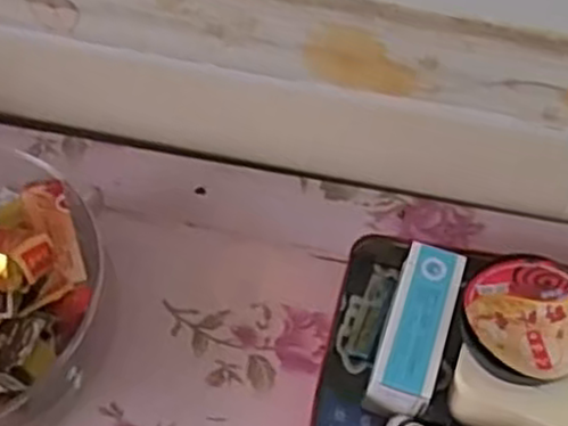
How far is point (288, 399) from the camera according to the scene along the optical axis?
0.657 meters

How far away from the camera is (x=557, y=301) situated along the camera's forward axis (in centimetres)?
58.3

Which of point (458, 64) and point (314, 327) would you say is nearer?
point (458, 64)

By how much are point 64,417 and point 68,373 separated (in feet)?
0.115

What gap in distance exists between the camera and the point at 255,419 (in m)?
0.652

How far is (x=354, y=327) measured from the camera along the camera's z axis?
681 mm

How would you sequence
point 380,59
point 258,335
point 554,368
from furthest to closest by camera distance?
point 258,335, point 380,59, point 554,368

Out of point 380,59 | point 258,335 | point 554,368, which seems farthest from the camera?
point 258,335

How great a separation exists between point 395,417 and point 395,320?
7.2cm

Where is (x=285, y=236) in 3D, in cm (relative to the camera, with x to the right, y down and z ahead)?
(0.1, 2.0, 72.9)

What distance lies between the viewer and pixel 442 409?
0.631 metres

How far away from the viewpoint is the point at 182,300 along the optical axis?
27.97 inches

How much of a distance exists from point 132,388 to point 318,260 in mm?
185

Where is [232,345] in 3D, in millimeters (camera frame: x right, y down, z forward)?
(-42, 108, 688)

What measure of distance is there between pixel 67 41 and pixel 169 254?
19.4 centimetres

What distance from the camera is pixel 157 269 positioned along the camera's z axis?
0.718 m

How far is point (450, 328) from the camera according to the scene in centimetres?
61.3

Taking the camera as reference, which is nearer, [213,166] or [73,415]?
[73,415]

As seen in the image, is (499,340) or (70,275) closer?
(499,340)

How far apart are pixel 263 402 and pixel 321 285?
11.3 cm

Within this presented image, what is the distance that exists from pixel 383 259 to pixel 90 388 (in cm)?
26.1

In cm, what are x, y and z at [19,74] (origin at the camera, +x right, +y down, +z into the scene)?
(-23.1, -12.1, 75.5)

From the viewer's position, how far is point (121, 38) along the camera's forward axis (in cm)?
67.2
